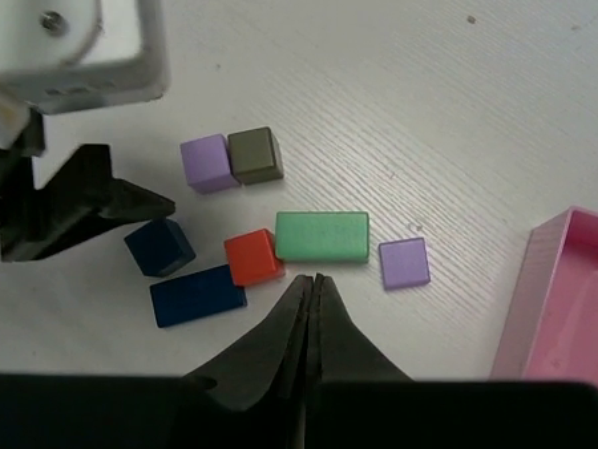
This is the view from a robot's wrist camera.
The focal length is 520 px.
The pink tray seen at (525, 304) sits 299 mm from the camera.
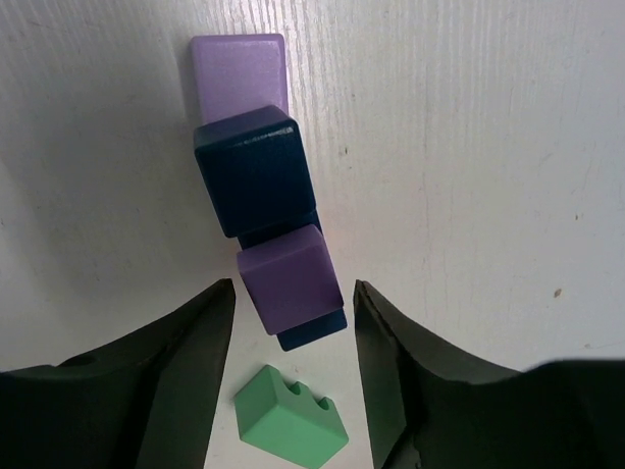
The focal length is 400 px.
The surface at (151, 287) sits 185 mm from the camera.
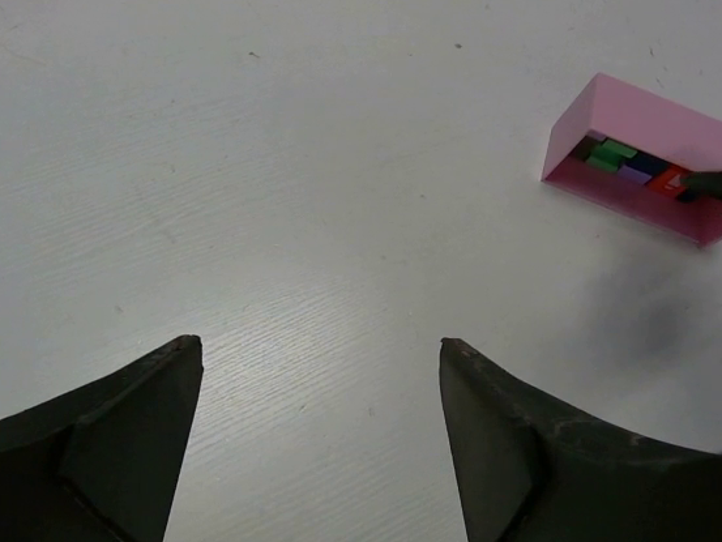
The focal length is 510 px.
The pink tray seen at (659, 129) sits 433 mm from the camera.
